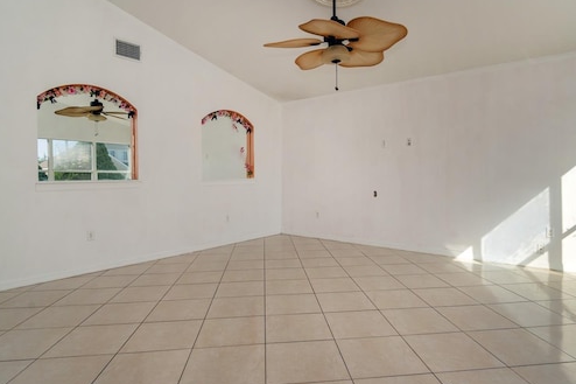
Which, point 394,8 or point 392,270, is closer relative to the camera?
point 394,8

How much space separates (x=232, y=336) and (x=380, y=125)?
385 centimetres

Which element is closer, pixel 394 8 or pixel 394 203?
pixel 394 8

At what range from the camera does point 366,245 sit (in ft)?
16.6

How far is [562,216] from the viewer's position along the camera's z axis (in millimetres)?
3480

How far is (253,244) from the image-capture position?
5.28 metres

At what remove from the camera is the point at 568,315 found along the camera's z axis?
8.09 ft

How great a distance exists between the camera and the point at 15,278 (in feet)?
11.2

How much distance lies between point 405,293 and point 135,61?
434 centimetres

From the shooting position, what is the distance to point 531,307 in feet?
8.63

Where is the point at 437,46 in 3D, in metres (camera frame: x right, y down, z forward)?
(1.82, -1.77, 3.54)

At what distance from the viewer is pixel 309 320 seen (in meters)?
2.51

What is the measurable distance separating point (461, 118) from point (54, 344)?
4.89 meters

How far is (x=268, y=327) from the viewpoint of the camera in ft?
7.92

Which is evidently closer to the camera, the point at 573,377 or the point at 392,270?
the point at 573,377

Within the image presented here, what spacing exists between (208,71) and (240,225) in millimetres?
2616

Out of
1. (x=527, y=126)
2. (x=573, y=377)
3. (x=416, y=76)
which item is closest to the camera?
(x=573, y=377)

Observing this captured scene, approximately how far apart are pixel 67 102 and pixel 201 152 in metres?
1.73

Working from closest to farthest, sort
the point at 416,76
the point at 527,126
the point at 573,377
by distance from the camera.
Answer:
the point at 573,377 → the point at 527,126 → the point at 416,76

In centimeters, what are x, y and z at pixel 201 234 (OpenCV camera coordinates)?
(-134, 65, 491)

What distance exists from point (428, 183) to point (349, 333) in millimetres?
2934

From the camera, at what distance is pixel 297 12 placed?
3.24 m

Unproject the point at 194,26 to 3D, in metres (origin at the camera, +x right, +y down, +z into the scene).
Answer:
(-1.21, -2.17, 3.99)
